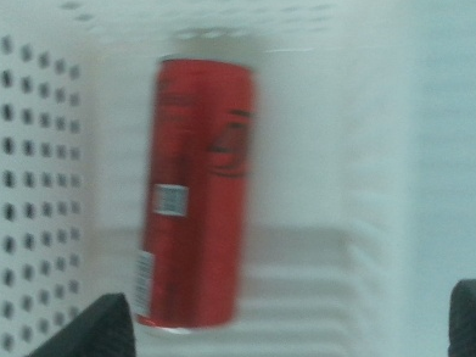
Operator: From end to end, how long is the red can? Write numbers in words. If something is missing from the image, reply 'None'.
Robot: Thirteen centimetres.
